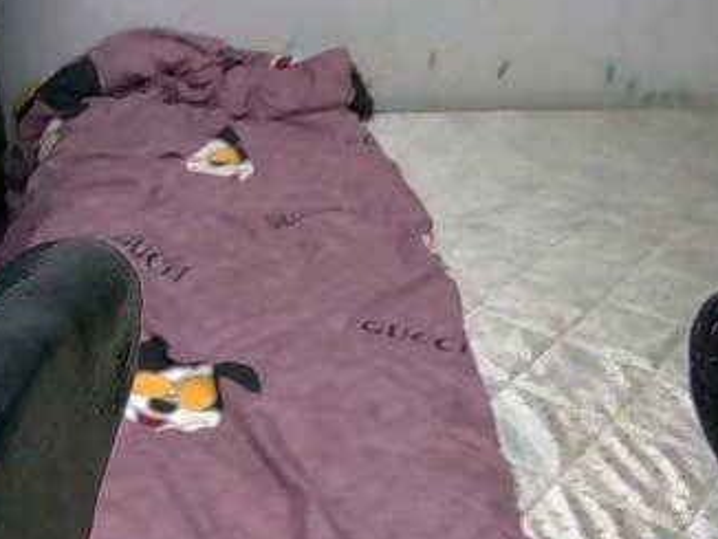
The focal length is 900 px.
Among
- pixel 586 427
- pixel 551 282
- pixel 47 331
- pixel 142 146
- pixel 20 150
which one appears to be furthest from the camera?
pixel 20 150

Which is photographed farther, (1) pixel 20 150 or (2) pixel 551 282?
(1) pixel 20 150

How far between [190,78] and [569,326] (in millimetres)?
666

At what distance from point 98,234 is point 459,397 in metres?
0.42

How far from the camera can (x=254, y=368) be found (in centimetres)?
73.2

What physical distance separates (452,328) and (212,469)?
0.28 meters

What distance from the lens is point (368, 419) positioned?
676mm

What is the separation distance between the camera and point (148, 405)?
694 millimetres

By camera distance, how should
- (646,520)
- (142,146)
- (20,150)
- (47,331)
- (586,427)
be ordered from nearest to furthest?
(47,331)
(646,520)
(586,427)
(142,146)
(20,150)

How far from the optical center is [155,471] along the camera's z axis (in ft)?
2.04

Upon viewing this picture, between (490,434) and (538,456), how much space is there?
0.130 ft

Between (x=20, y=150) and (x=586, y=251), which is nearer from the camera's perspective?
(x=586, y=251)

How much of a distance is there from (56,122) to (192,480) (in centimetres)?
74.7

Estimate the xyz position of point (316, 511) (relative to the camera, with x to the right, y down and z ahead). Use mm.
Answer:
(-28, 155, 578)

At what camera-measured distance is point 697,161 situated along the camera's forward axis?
1.24 m

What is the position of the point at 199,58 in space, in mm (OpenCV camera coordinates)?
(-226, -299, 1257)

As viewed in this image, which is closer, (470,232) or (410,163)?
(470,232)

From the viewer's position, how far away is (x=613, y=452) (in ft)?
2.25

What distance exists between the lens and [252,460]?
0.63 metres

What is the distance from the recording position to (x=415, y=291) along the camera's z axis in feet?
2.80

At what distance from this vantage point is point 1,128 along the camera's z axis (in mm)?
1290

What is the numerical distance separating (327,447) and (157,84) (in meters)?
0.74

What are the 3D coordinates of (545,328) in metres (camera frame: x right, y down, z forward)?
(0.174, 0.056, 0.840)
